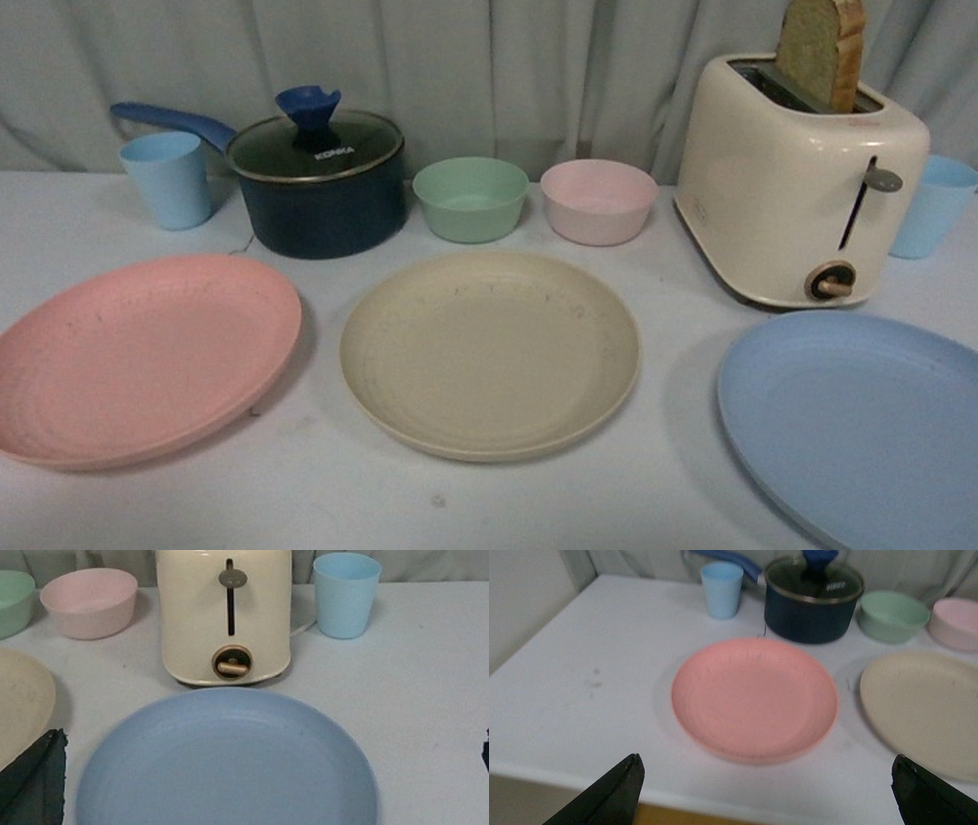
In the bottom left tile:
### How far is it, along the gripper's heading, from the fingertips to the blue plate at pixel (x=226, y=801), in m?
~0.195 meters

